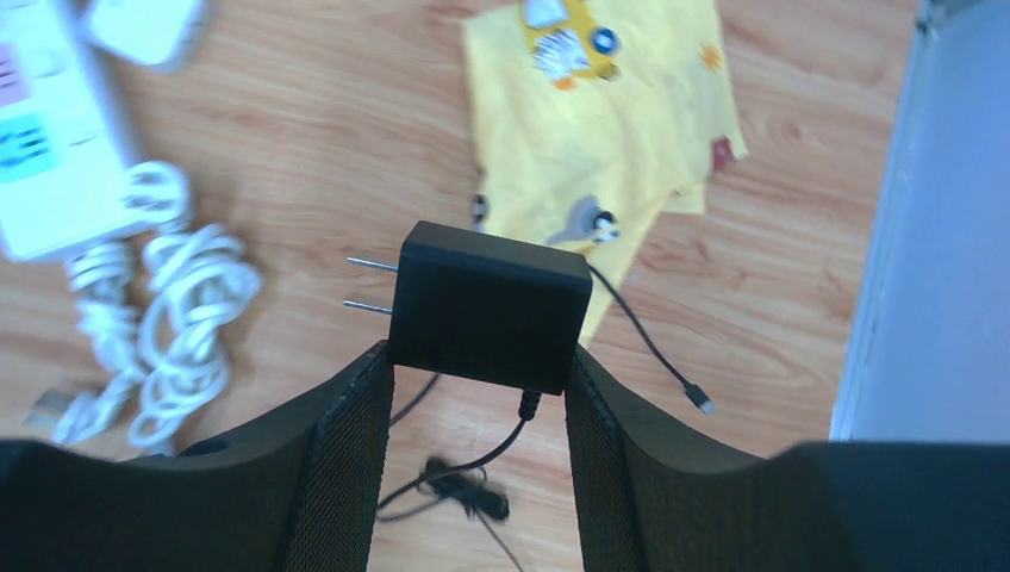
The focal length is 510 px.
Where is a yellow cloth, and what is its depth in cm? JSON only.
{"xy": [596, 131], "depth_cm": 33.5}
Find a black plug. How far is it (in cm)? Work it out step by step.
Position in the image: (488, 308)
Edge pixels: (451, 374), (480, 234)
Apparent size = sqrt((480 - 451)^2 + (374 - 234)^2) = 143 px
True size: about 3.8 cm
Depth = focal length * true size / apparent size = 510 * 3.8 / 143 = 13.6 cm
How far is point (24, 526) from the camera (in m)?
0.034
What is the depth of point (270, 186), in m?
0.341
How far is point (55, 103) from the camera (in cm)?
29.6
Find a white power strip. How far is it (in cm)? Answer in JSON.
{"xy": [36, 131], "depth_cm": 29.3}
